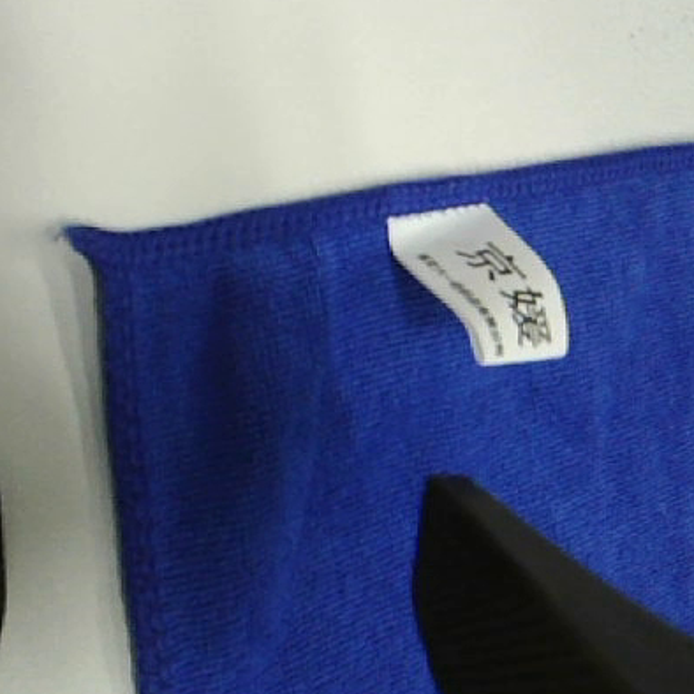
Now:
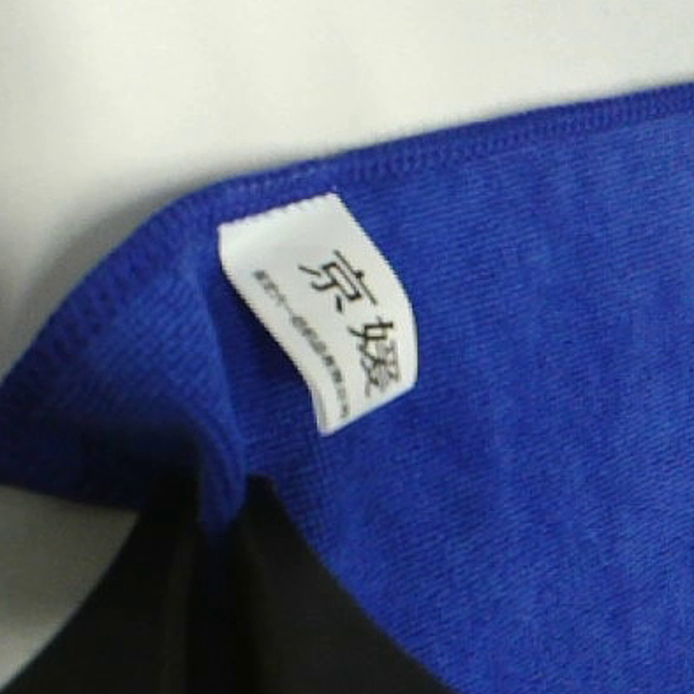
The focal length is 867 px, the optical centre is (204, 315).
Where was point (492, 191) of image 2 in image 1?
[603, 211]
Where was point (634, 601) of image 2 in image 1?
[691, 563]
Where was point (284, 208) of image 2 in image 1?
[443, 211]
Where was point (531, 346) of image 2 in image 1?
[624, 342]
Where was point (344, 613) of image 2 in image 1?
on the gripper
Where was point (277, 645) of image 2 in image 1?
on the gripper
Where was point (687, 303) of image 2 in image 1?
out of view
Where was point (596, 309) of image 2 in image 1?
[676, 316]
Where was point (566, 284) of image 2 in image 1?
[654, 293]
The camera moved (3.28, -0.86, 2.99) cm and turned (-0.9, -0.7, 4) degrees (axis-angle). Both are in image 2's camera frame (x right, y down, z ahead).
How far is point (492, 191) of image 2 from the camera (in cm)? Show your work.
Match in image 1: (603, 211)
Lens distortion: small
With the camera's turn undone = (603, 211) rotated by (0.9, 0.7, -4) degrees = (608, 168)
Shift in x = 608 - 492 = 116 px
Pixels from centre = 608 - 204 = 404 px
Depth = (focal length × move right - pixels from centre × move ahead) / shift = (867 × 3.28 - 404 × 2.99) / 116 = (2843.76 - 1207.96) / 116 = 1635.8 / 116 = 14.1 cm
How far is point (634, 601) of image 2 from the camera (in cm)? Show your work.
Match in image 1: (691, 563)
Lens distortion: small
With the camera's turn undone = (691, 563) rotated by (0.9, 0.7, -4) degrees = (719, 515)
Shift in y = 515 - 601 = -86 px
Pixels from centre = 515 - 315 = 200 px
Depth = (focal length × move down - pixels from centre × move ahead) / shift = (867 × (-0.86) - 200 × 2.99) / (-86) = (-745.62 - 598) / (-86) = -1343.62 / (-86) = 15.6 cm
